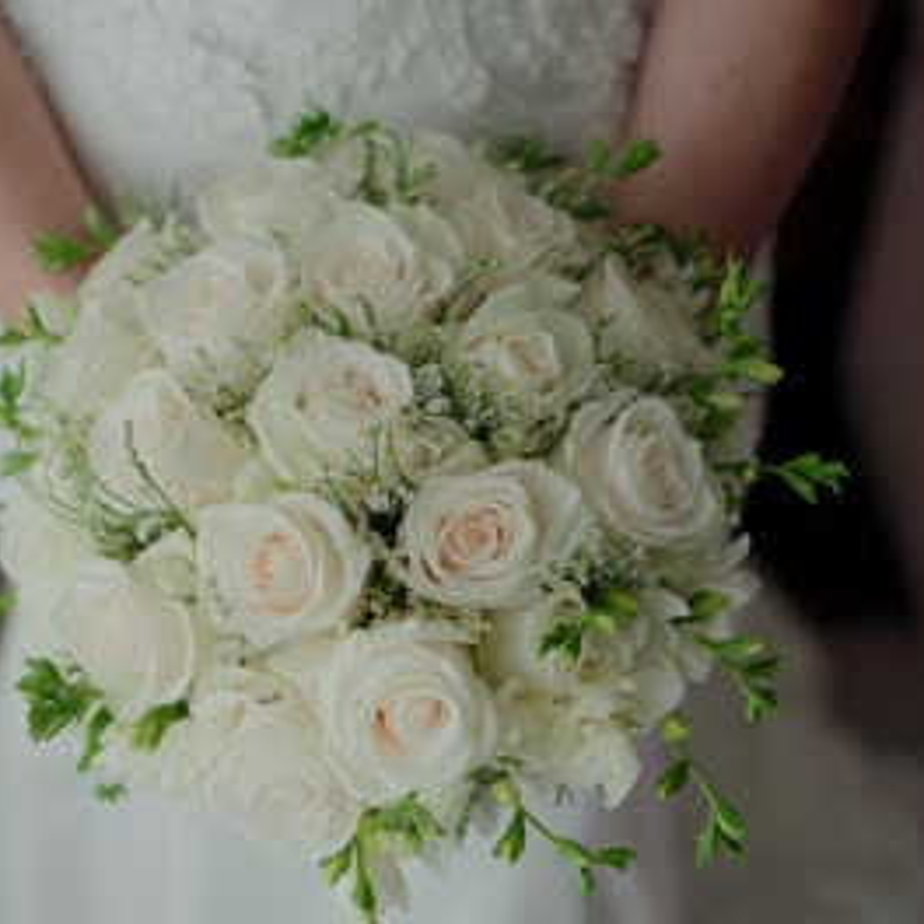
Measured from the camera, the white rose at (404, 712) is 87.7 centimetres away.
The camera is separated from the green foliage sprig at (715, 803) by 92.3 centimetres.
Pixel (124, 547) lies at roughly 93.9 centimetres from the camera.
The nearer to the camera, of pixel (474, 488) and pixel (757, 92), is pixel (474, 488).
Measured from the camera, pixel (344, 96) is 111.1 centimetres away.
Measured in 3D, the distance from pixel (474, 488) to the white rose at (404, 712) is 7.3 centimetres.
